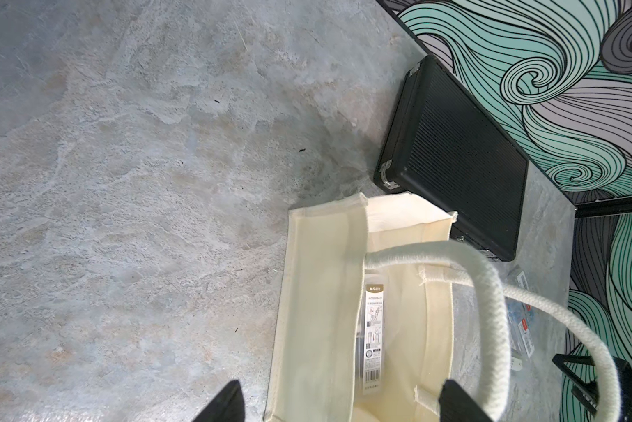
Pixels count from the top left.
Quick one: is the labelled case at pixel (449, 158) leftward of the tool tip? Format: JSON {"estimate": false}
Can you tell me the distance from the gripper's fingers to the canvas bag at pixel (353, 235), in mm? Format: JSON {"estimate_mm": 149}
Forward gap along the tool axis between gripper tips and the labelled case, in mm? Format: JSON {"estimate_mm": 375}
